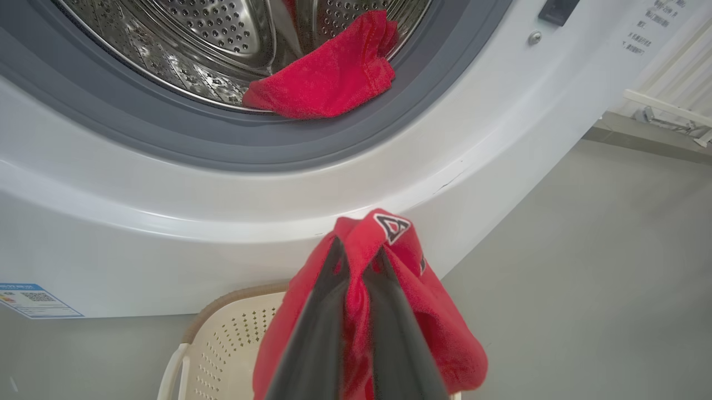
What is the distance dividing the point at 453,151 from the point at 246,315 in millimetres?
310

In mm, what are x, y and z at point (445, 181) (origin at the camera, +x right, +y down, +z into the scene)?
(83, -11, 250)

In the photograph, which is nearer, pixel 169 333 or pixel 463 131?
pixel 463 131

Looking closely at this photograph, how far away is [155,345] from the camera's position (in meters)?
0.36

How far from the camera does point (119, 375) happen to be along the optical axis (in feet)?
1.09

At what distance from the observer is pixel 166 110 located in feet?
0.67

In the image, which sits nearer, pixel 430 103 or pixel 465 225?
pixel 430 103

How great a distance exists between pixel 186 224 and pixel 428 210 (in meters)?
0.23

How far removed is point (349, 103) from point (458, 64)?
0.279 ft

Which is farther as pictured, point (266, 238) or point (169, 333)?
point (169, 333)

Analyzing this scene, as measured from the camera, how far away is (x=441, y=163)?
245mm

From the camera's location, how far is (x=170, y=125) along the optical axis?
0.20m

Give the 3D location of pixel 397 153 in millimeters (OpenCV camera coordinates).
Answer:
(36, -34, 234)

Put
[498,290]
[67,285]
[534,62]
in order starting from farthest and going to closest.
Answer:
1. [498,290]
2. [67,285]
3. [534,62]

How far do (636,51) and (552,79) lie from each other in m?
0.06

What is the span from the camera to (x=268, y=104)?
22.3cm

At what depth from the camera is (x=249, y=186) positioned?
234mm

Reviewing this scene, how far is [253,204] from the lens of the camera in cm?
25.1

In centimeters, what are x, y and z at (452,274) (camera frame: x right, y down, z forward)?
(20.6, 17.3, 57.3)

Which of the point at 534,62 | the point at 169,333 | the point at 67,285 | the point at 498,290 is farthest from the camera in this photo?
the point at 498,290

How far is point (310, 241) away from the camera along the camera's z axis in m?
0.28

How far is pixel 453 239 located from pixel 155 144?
312 millimetres

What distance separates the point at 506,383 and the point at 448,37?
21.38 inches
